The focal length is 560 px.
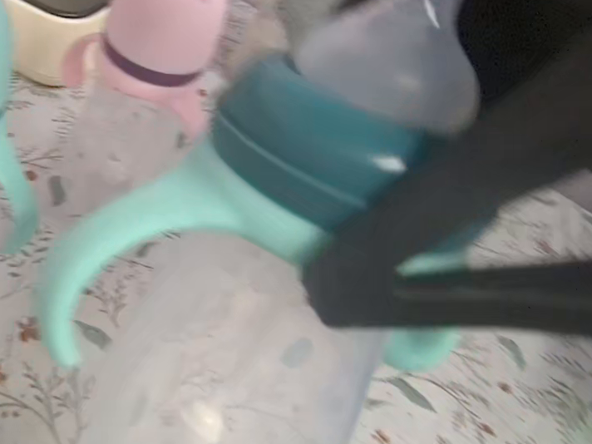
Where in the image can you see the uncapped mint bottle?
(217, 397)

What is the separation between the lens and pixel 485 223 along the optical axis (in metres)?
0.121

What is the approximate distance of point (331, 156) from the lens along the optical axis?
0.118 m

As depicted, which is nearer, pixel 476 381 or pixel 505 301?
pixel 505 301

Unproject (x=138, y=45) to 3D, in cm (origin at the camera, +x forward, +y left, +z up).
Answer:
(31.3, 8.7, 9.6)

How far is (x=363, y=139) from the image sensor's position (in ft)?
0.392

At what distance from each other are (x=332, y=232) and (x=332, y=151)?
0.051 feet

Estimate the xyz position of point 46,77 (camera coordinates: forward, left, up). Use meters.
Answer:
(0.456, 0.213, 0.120)

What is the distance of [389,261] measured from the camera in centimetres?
11.9

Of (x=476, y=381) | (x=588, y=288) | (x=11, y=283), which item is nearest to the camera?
(x=588, y=288)

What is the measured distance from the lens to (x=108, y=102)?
1.148 ft

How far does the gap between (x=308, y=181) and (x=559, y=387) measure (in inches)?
16.80

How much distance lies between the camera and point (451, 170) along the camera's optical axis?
11.6 centimetres

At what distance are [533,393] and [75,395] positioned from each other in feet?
1.051

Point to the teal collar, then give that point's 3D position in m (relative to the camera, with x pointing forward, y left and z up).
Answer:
(294,149), at (0.118, 0.001, 0.014)

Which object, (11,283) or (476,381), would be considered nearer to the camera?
(11,283)

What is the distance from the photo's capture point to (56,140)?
41.8 centimetres

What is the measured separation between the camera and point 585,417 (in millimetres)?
488
